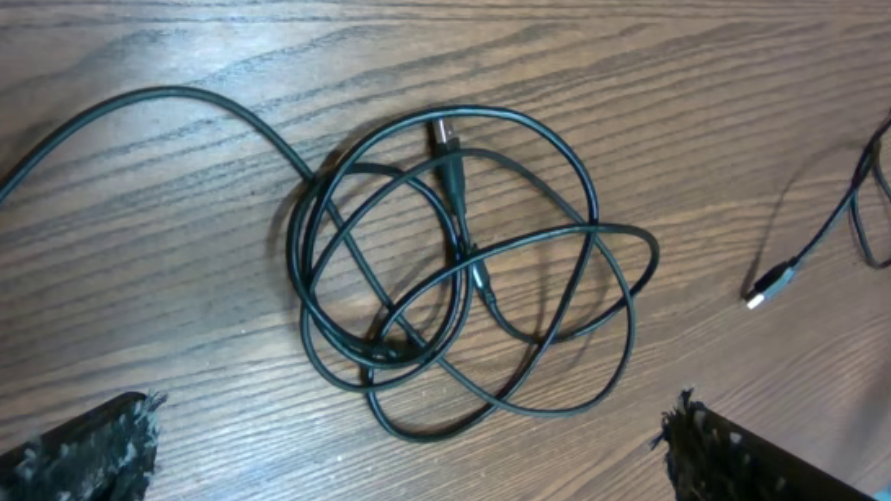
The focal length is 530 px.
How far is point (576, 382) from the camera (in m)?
0.34
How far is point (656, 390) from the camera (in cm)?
38.5
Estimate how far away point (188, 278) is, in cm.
21.4
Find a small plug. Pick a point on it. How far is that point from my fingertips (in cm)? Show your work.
Where the fingertips would meet: pixel (414, 427), depth ≈ 9.5 cm
Small plug: pixel (779, 276), depth ≈ 41.2 cm
Forward = object depth - fingertip depth = 41.2 - 9.5 = 31.7 cm
Right of the fingertips ≈ 28.3 cm
Down from the fingertips ≈ -0.5 cm
Total distance = √(forward² + right² + down²) = √(31.7² + 28.3² + (-0.5)²) = 42.5 cm
